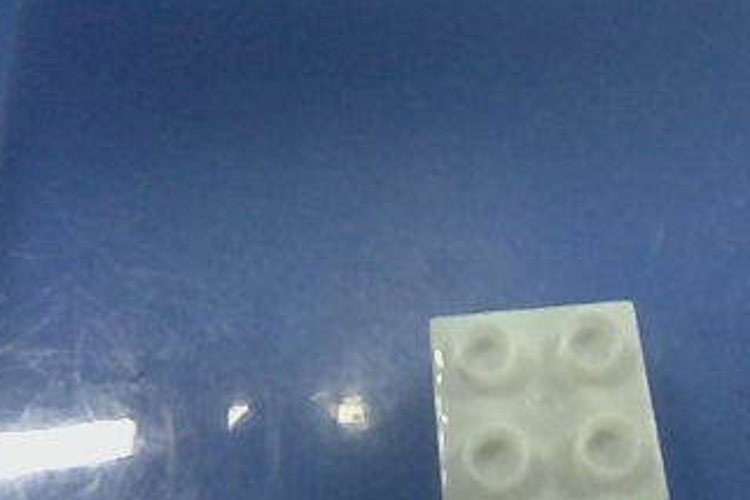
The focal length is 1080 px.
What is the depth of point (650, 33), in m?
0.22
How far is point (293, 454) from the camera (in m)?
0.17
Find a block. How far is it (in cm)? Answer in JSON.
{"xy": [547, 433], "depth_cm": 15.6}
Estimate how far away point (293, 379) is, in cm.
18.2
